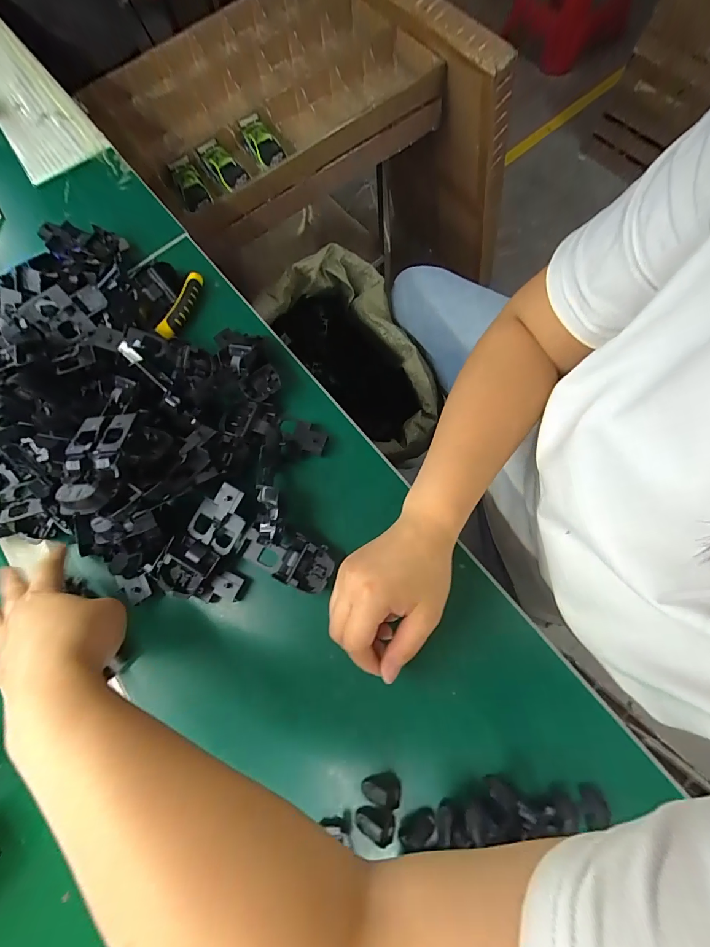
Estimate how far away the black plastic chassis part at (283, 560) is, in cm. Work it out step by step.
Edges: (244, 538), (332, 577)
True span ≈ 8.4 cm
Span in the image = sqrt((332 - 244)^2 + (577 - 538)^2) = 96 px
Focal length ≈ 370 px
Distance = focal length * true span / span in the image = 370 * 8.4 / 96 = 32.4 cm
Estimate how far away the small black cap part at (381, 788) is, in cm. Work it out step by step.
Edges: (361, 790), (401, 790)
True span ≈ 3.0 cm
Span in the image = 401 - 361 = 40 px
Distance = focal length * true span / span in the image = 370 * 3.0 / 40 = 27.8 cm
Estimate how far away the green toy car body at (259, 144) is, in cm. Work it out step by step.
Edges: (244, 117), (277, 165)
True span ≈ 10.8 cm
Span in the image = sqrt((277 - 244)^2 + (165 - 117)^2) = 58 px
Distance = focal length * true span / span in the image = 370 * 10.8 / 58 = 68.9 cm
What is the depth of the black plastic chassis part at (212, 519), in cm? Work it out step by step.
Edges: (240, 490), (206, 545)
True span ≈ 5.6 cm
Span in the image = sqrt((240 - 206)^2 + (545 - 490)^2) = 65 px
Distance = focal length * true span / span in the image = 370 * 5.6 / 65 = 31.9 cm
